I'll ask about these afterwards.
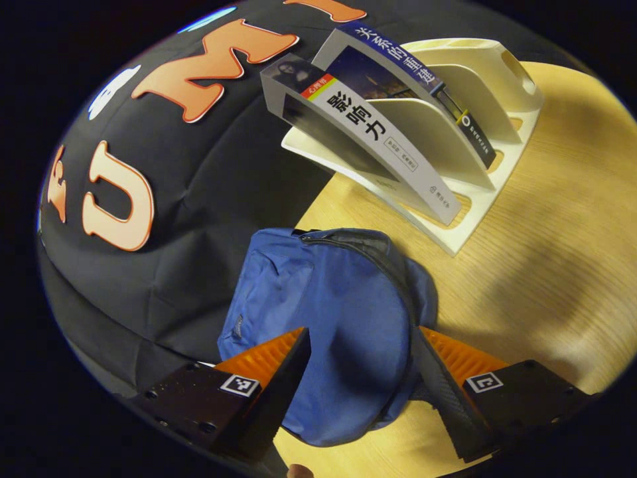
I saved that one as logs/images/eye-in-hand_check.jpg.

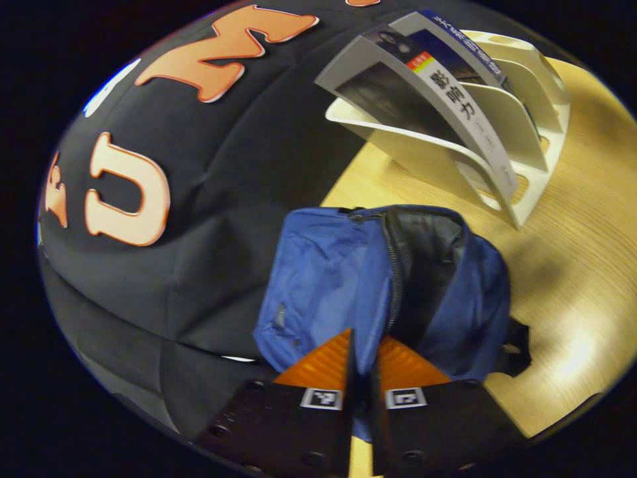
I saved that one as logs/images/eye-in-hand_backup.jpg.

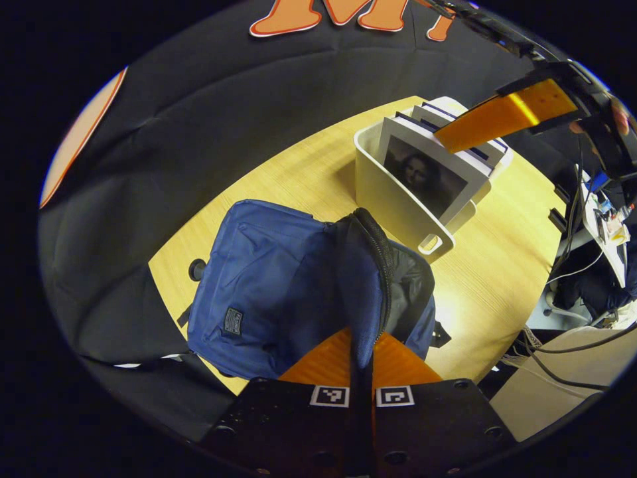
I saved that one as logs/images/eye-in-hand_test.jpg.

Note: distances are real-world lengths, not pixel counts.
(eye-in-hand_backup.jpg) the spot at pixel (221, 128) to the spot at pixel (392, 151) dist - 37.8 cm
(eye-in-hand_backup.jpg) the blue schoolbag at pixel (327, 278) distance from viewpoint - 31.9 cm
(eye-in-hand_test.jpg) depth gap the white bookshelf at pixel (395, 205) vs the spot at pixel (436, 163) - 9.5 cm
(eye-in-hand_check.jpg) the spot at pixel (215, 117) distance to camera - 38.0 cm
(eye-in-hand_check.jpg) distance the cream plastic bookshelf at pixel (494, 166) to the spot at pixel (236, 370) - 29.4 cm
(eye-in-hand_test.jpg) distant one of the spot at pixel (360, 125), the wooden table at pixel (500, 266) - the spot at pixel (360, 125)
